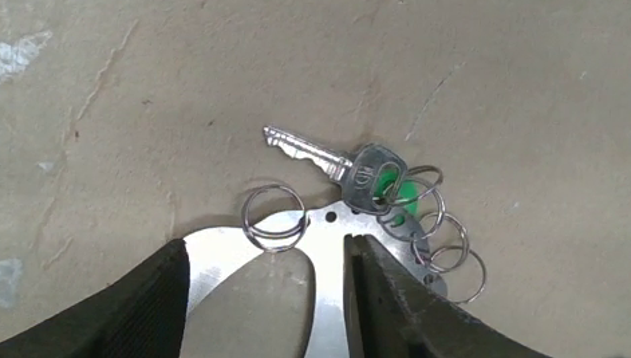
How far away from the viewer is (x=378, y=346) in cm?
10.7

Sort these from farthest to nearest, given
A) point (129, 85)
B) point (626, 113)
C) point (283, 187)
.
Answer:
point (626, 113) → point (283, 187) → point (129, 85)

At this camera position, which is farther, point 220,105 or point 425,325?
point 220,105

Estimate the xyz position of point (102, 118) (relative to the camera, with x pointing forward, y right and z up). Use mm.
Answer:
(181, -68, 19)

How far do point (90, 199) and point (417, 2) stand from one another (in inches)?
5.09

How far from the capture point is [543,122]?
22.6cm

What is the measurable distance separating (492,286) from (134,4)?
0.571 ft

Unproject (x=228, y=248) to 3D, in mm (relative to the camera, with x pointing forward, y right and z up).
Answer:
(203, -31, -24)

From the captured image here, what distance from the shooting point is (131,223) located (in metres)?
0.192

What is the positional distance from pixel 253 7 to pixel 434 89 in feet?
0.236

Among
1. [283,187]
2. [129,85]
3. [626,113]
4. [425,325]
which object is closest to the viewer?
[425,325]

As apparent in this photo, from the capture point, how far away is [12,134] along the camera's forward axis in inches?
6.89

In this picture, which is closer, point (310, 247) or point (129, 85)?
point (129, 85)

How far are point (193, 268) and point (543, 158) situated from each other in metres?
0.141

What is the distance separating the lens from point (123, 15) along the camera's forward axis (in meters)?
0.175

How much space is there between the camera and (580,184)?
0.782 feet

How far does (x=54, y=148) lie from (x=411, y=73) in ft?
0.404

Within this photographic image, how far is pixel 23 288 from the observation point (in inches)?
7.41

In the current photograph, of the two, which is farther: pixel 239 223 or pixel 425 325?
pixel 239 223

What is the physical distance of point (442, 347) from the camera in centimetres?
8.2

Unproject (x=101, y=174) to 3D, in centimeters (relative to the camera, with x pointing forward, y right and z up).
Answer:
(18.5, -7.0, 0.1)

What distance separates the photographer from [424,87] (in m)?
0.208

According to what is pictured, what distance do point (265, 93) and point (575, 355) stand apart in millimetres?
184
